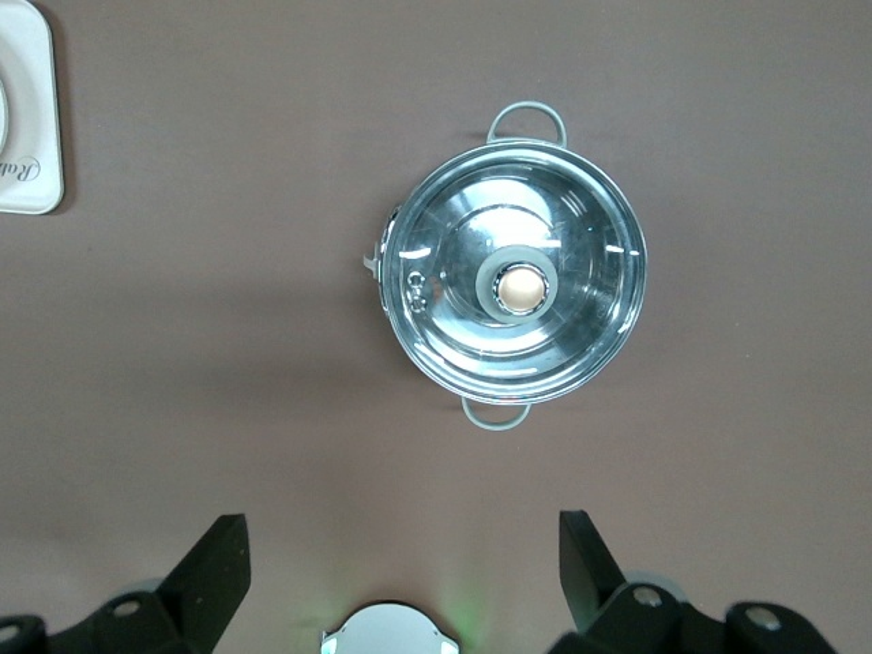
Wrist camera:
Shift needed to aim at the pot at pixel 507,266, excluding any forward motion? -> Right: 7 cm and up: 8 cm
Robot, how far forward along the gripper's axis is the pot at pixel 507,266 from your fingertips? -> 28 cm
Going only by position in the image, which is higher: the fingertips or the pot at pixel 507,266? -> The pot at pixel 507,266
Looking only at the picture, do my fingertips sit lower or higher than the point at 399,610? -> Higher
